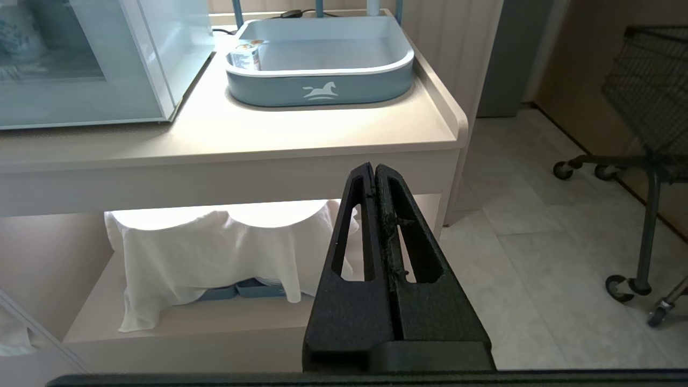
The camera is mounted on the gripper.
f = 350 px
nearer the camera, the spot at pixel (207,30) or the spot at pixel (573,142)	The spot at pixel (207,30)
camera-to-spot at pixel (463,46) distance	4 feet
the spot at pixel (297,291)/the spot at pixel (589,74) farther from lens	The spot at pixel (589,74)
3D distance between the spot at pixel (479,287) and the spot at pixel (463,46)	3 feet
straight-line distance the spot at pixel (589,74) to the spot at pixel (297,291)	7 feet
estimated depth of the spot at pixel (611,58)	6 feet
